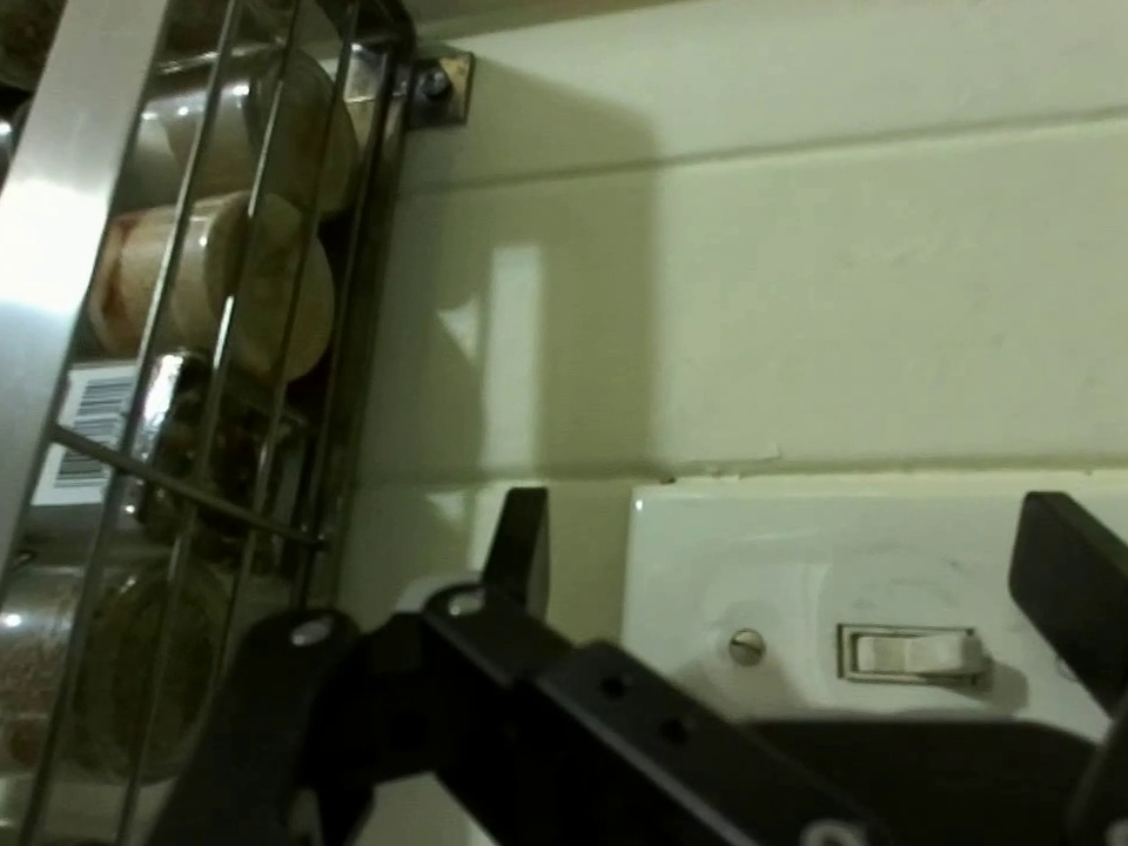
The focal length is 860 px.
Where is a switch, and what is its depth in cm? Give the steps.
Pixel: (913, 655)
Opposite edges: (836, 651), (991, 658)
Apparent span = √((991 − 836)² + (658 − 651)²) = 155 px
Real span ≈ 2.8 cm
Depth = focal length × real span / apparent span = 860 × 2.8 / 155 = 15.5 cm
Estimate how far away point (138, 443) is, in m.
0.16
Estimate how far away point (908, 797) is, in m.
0.08
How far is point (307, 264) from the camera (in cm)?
20.7
